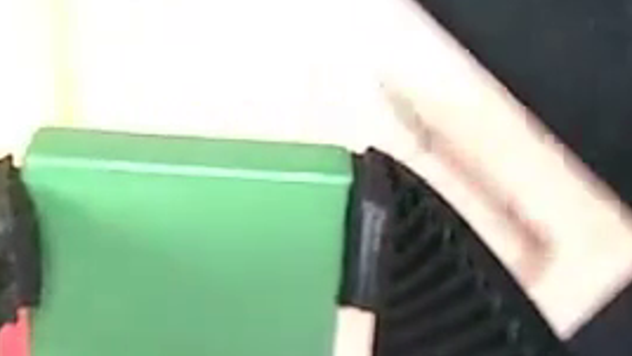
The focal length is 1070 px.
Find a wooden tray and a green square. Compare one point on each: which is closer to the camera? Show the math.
Wooden tray: pixel (512, 187), depth ≈ 15.9 cm
Green square: pixel (185, 293), depth ≈ 12.6 cm
Comparison: 12.6 < 15.9
Answer: green square
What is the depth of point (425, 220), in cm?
11.7
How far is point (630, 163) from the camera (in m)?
0.165
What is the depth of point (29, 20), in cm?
15.4
